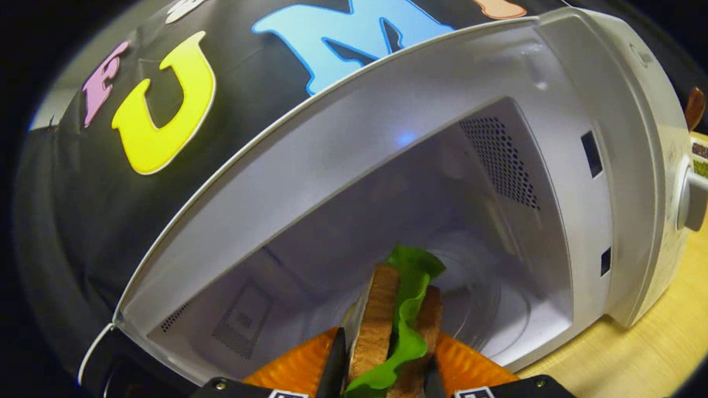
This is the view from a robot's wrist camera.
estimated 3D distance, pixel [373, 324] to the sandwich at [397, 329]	1 cm.
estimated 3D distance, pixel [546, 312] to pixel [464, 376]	11 cm.
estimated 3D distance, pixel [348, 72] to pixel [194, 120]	30 cm.
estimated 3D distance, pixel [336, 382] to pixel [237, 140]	43 cm.
